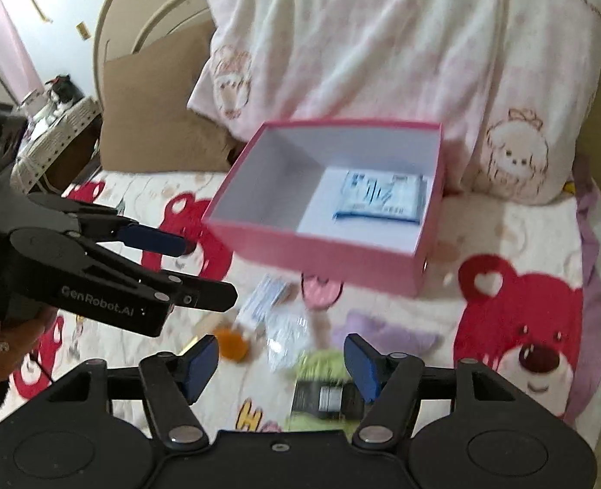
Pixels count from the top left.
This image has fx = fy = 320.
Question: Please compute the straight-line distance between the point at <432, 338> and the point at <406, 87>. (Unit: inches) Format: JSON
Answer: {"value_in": 12.7}

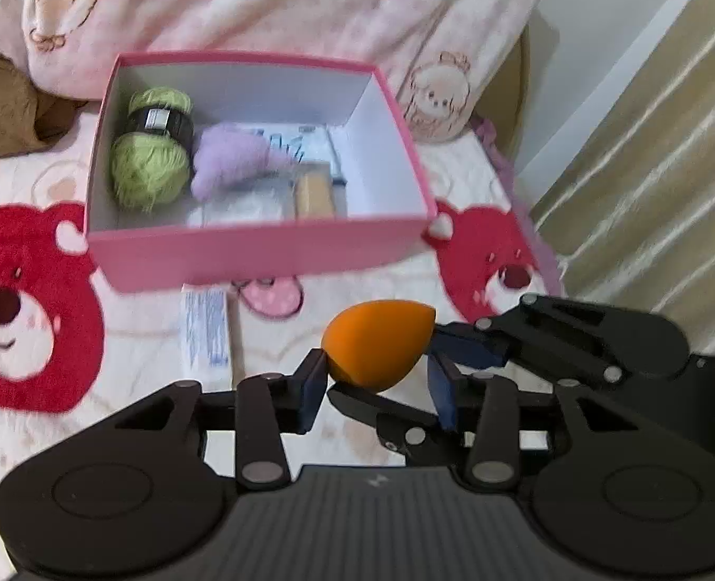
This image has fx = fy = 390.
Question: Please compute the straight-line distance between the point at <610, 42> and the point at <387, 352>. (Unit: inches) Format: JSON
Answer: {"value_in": 36.8}

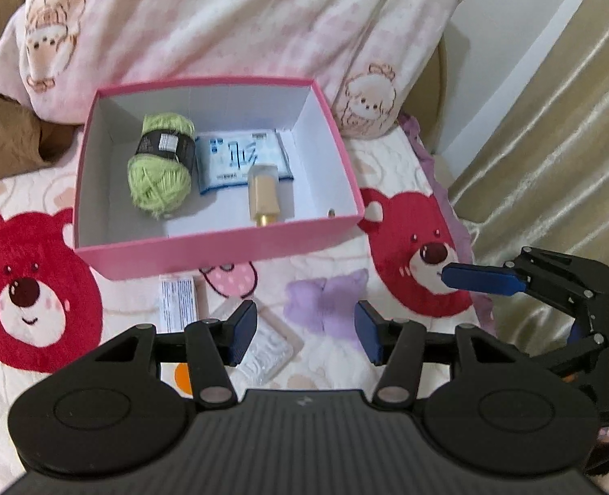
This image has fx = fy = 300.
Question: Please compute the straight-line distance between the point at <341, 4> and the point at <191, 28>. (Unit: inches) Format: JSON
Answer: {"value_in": 7.5}

